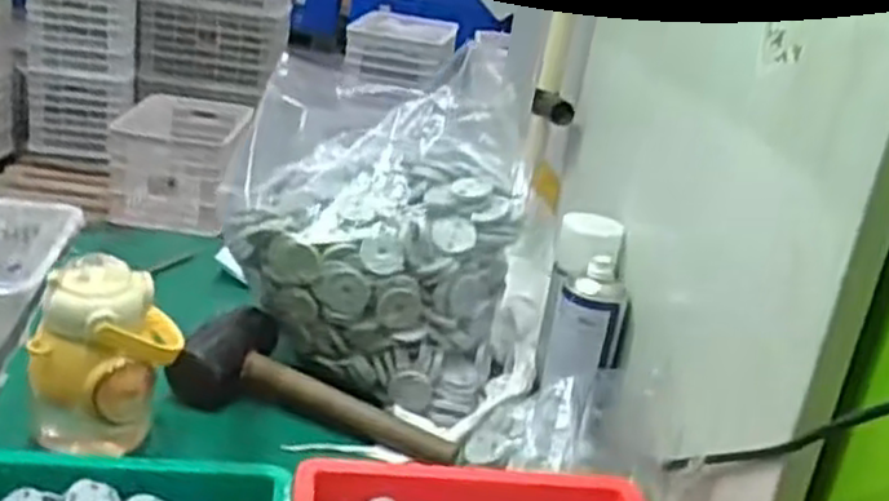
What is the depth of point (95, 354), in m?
0.75
